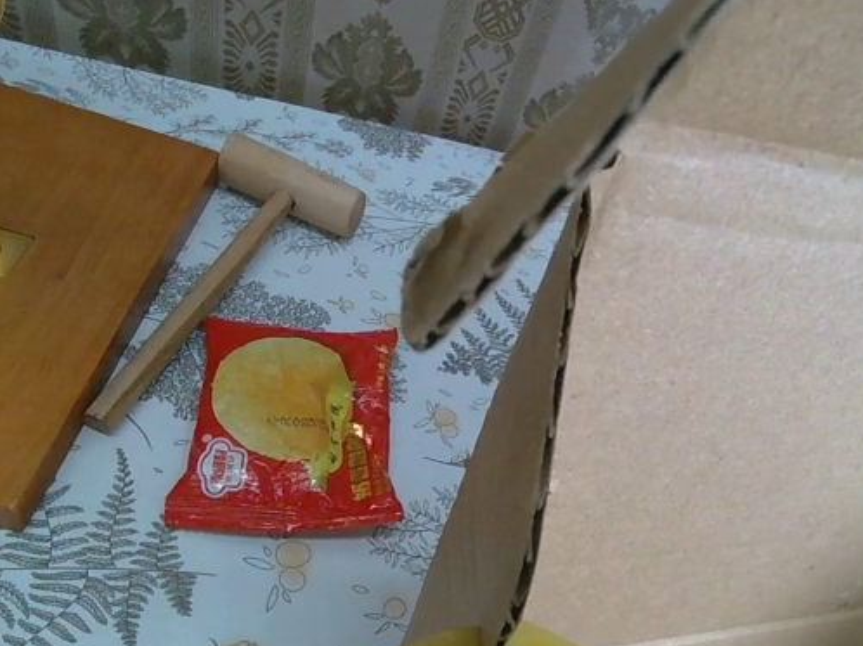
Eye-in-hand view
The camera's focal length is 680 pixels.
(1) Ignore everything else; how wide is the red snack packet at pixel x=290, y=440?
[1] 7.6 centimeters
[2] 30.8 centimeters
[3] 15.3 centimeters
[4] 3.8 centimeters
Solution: [1] 7.6 centimeters
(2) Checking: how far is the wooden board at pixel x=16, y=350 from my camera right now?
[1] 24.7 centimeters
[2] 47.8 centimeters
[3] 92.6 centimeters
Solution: [1] 24.7 centimeters
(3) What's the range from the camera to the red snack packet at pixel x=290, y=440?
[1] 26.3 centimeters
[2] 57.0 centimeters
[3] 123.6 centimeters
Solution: [1] 26.3 centimeters
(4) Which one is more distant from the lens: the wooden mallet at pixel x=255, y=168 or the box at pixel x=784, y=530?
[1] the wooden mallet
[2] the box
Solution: [1] the wooden mallet
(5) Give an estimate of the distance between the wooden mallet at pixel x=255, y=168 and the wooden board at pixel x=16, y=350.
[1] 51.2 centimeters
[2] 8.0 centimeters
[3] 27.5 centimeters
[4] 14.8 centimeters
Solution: [4] 14.8 centimeters
